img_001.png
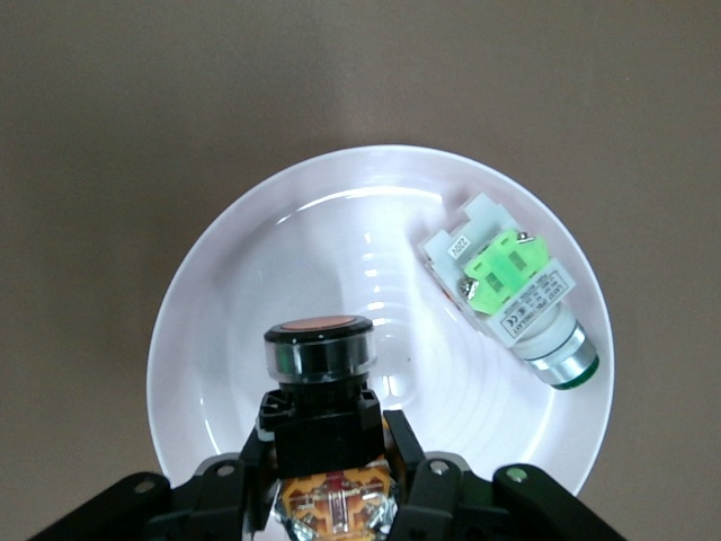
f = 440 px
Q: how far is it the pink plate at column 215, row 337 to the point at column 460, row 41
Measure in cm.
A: 15.9
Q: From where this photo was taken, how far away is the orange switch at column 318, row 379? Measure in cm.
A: 12.7
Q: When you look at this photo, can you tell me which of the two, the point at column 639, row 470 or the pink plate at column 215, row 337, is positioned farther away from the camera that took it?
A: point at column 639, row 470
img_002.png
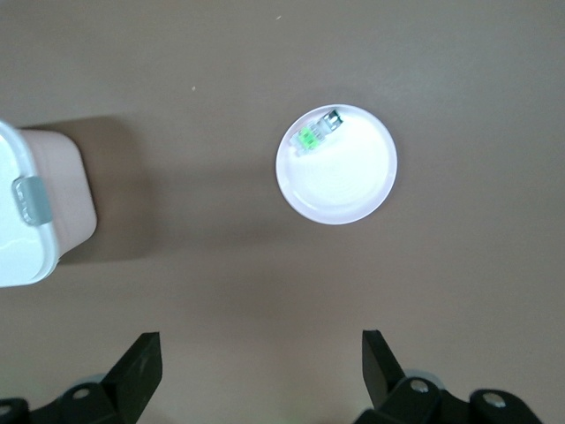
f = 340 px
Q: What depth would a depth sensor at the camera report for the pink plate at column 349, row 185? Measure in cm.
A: 54.8
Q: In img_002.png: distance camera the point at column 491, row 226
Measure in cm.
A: 54.0
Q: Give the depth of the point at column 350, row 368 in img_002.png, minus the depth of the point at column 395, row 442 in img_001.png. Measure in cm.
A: 50.3
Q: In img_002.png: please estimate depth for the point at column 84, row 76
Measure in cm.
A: 55.8
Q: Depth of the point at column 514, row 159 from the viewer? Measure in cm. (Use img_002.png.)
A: 51.1
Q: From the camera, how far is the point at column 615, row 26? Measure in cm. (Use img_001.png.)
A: 19.0
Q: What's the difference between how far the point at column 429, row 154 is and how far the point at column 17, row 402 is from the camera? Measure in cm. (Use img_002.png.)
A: 42.6
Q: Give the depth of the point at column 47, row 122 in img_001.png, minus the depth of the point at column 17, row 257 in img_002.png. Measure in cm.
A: -31.4
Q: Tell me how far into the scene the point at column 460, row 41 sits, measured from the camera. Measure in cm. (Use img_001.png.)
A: 18.2
